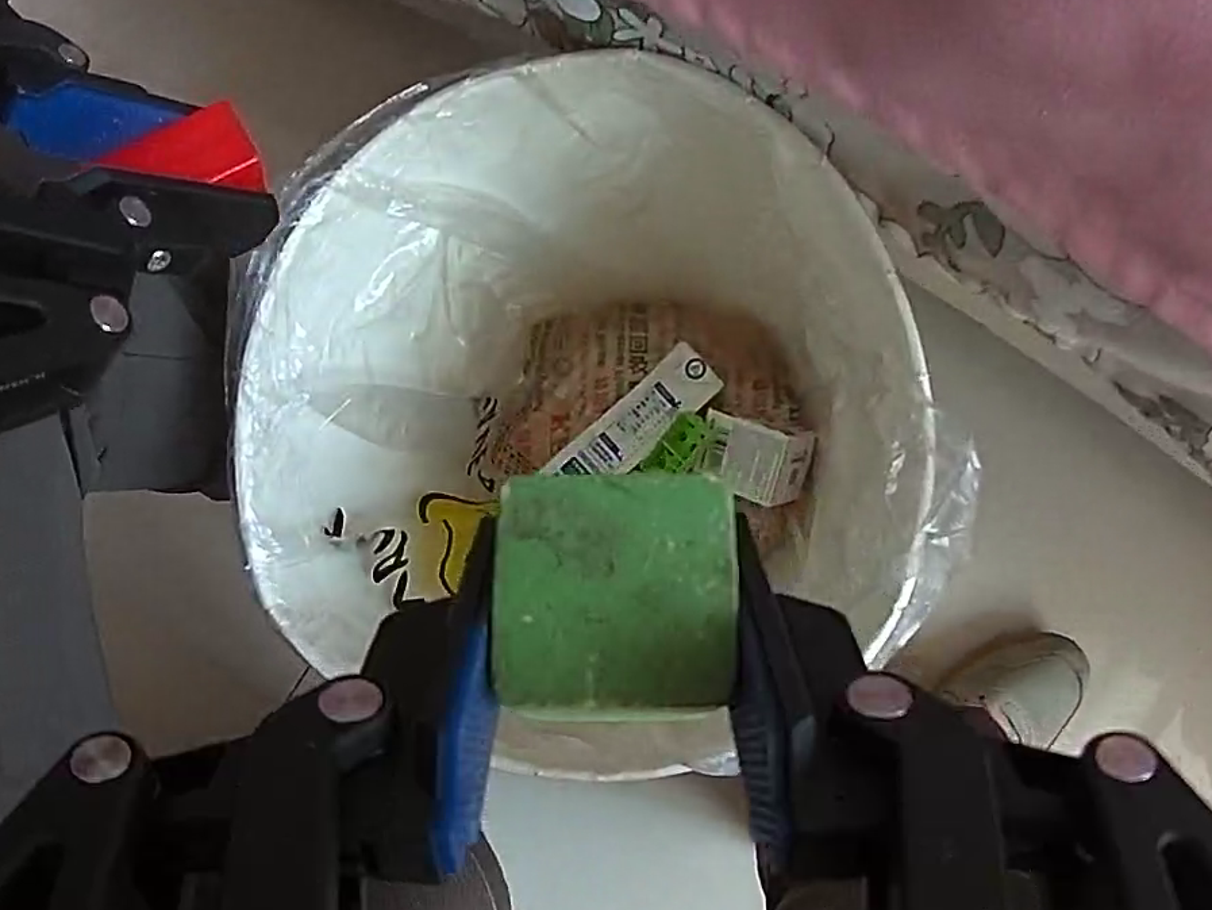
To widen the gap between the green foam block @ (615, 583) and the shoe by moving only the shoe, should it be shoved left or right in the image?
right

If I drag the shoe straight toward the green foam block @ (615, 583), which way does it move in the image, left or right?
left

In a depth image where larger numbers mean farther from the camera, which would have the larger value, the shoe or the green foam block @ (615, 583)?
the shoe

